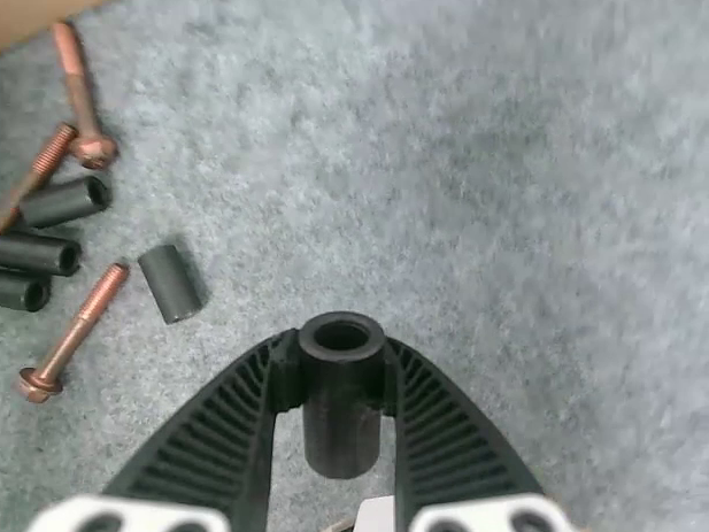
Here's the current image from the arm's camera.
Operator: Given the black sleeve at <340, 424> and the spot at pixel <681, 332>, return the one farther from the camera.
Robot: I'd go with the spot at pixel <681, 332>.
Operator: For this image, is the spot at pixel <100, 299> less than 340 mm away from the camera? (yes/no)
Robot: Yes
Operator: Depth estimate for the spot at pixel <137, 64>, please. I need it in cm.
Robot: Somewhere near 26 cm.
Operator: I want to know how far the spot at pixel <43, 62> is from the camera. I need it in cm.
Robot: Somewhere near 27 cm.
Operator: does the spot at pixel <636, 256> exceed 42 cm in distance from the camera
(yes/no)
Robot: No
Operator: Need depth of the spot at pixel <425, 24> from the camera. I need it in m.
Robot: Around 0.24 m.
